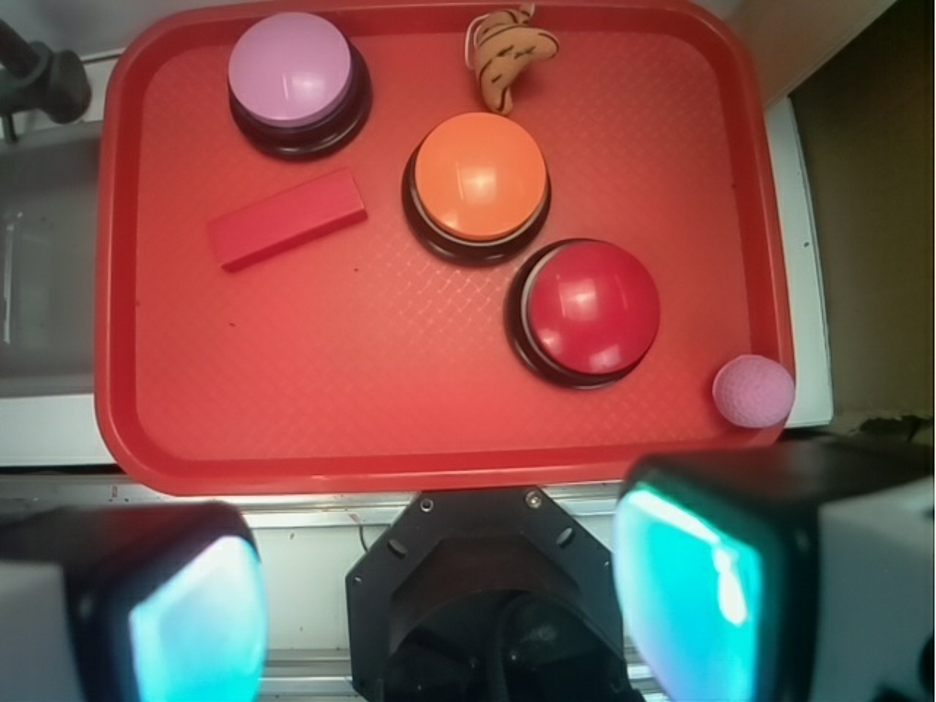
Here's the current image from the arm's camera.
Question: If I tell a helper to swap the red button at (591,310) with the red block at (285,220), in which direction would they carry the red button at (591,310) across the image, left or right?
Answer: left

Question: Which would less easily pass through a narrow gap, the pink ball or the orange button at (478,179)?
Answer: the orange button

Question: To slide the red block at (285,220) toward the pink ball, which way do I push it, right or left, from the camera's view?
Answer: right

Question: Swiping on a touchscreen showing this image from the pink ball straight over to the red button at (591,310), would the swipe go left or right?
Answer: left

